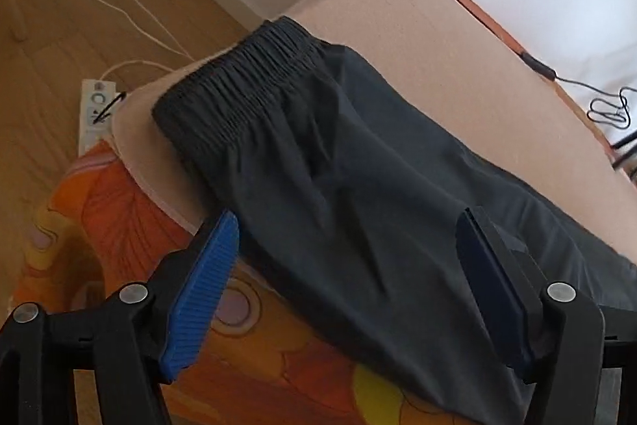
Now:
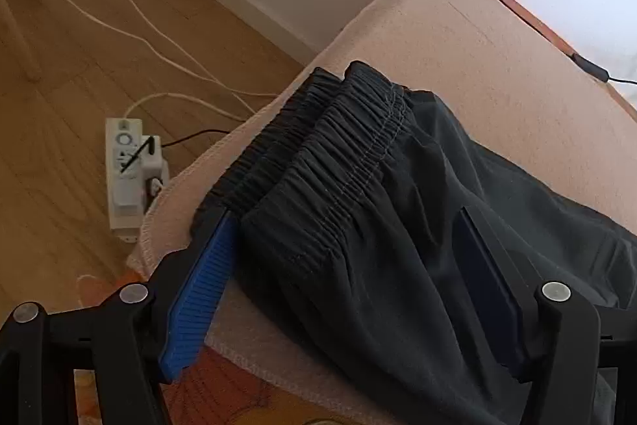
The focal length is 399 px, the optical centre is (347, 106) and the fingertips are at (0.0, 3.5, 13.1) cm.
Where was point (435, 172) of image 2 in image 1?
[331, 104]
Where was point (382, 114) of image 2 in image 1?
[291, 54]
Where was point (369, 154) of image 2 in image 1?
[271, 80]
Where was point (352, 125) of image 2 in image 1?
[263, 57]
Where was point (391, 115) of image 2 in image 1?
[298, 56]
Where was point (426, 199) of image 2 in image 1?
[322, 124]
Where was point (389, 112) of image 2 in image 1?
[298, 54]
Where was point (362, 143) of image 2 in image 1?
[268, 72]
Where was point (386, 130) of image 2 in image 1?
[291, 66]
